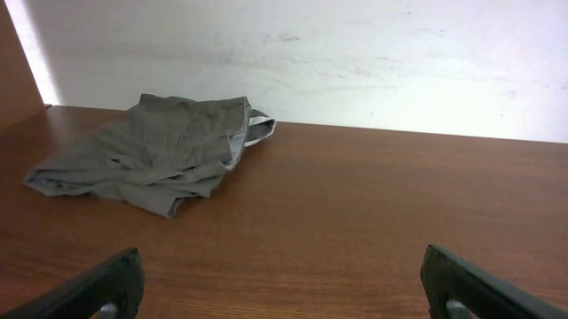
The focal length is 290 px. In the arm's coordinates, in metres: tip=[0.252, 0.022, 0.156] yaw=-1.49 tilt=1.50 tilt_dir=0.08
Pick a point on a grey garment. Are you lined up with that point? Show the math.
Grey garment: pixel (156, 159)
Spot straight below the gripper: below the picture
Gap right in the picture ≈ -0.175 m
Gap up in the picture ≈ 0.285 m
Picture right, in the arm's axes = (cos(yaw), sin(yaw)) = (cos(-1.49), sin(-1.49)) = (0.081, -0.997)
Picture up, in the arm's axes = (-sin(yaw), cos(yaw)) = (0.997, 0.081)
Move = gap right × picture right + gap up × picture up = -0.175 × (0.081, -0.997) + 0.285 × (0.997, 0.081) = (0.270, 0.198) m
New position = tip + move = (0.252, 0.022) + (0.270, 0.198) = (0.522, 0.220) m
Distance to move = √(0.270² + 0.198²) = 0.335 m
Lined up (within 0.02 m)? 0.335 ≥ 0.02, so no
